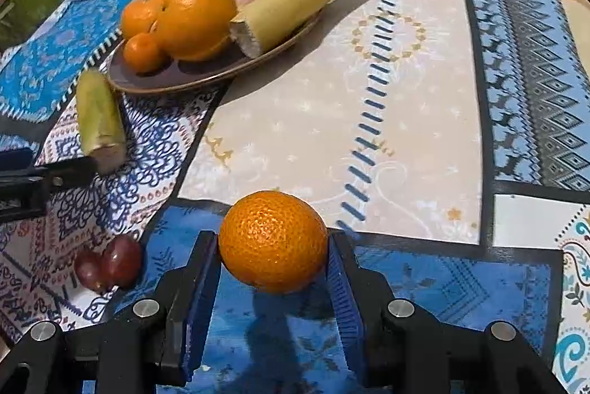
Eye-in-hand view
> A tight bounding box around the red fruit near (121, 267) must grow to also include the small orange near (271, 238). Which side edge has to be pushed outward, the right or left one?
right
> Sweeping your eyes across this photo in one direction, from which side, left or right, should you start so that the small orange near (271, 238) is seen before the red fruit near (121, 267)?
right
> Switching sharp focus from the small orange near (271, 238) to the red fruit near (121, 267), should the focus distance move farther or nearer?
farther
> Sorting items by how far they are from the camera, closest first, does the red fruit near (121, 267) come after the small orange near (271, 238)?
yes
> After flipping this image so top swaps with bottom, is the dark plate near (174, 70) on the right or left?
left
